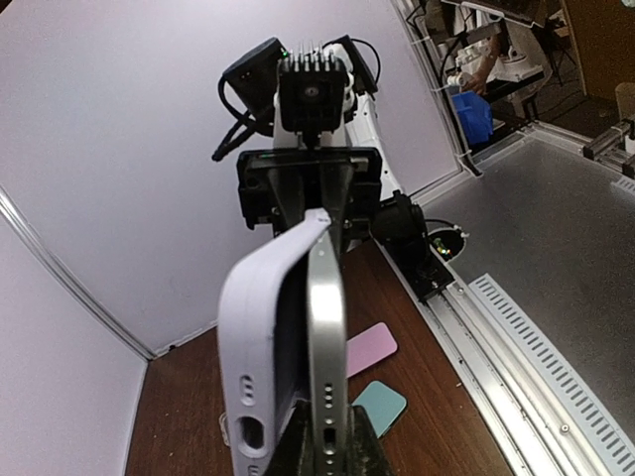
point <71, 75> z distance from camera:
499 mm
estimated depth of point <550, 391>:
314 mm
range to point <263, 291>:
65 mm
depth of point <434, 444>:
346 mm
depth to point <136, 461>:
542 mm
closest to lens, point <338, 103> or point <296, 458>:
point <296, 458>
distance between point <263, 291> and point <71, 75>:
775 mm
